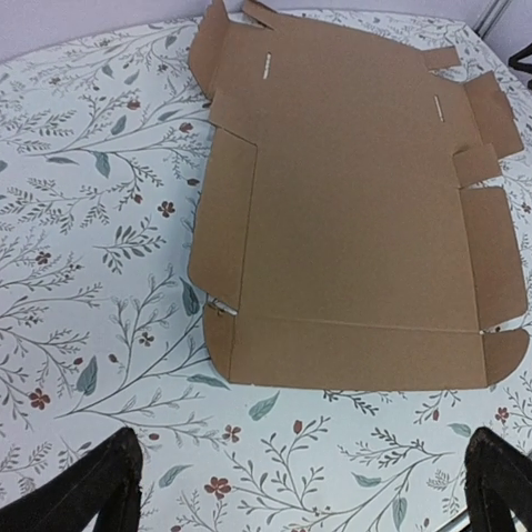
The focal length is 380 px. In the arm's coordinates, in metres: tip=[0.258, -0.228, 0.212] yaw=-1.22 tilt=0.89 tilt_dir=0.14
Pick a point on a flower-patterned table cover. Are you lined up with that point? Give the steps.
Flower-patterned table cover: at (80, 138)
Going straight down, the gripper lands at: (237, 432)
Gap right in the image ≈ -0.195 m
Gap up in the image ≈ 0.275 m
Image right, in the arm's axes = (cos(yaw), sin(yaw)) = (cos(-1.22), sin(-1.22)) = (0.344, -0.939)
Image up, in the arm's axes = (-sin(yaw), cos(yaw)) = (0.939, 0.344)
Move = gap right × image right + gap up × image up = -0.195 × (0.344, -0.939) + 0.275 × (0.939, 0.344) = (0.191, 0.278) m
New position = tip + move = (0.258, -0.228) + (0.191, 0.278) = (0.449, 0.050) m
Length of the move = √(0.191² + 0.278²) = 0.337 m
Lined up (within 0.02 m)? 0.337 ≥ 0.02, so no
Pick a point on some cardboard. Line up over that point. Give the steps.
Cardboard: at (364, 269)
Going straight down, the gripper lands at: (237, 432)
Gap right in the image ≈ 0.115 m
Gap up in the image ≈ 0.153 m
Image right, in the arm's axes = (cos(yaw), sin(yaw)) = (cos(-1.22), sin(-1.22)) = (0.344, -0.939)
Image up, in the arm's axes = (-sin(yaw), cos(yaw)) = (0.939, 0.344)
Move = gap right × image right + gap up × image up = 0.115 × (0.344, -0.939) + 0.153 × (0.939, 0.344) = (0.183, -0.055) m
New position = tip + move = (0.258, -0.228) + (0.183, -0.055) = (0.441, -0.283) m
Length of the move = √(0.183² + (-0.055)²) = 0.191 m
Lined up already (within 0.02 m)? 0.191 ≥ 0.02, so no
